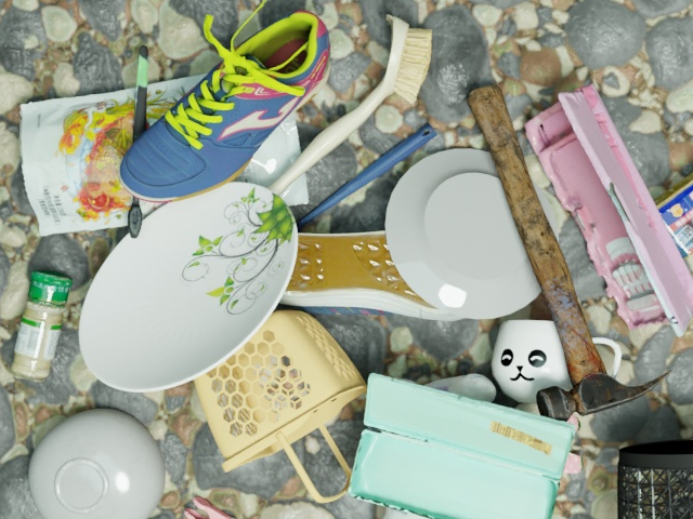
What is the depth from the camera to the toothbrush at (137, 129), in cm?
95.5
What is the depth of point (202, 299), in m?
0.890
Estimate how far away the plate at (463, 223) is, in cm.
94.6
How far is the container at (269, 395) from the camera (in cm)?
91.4
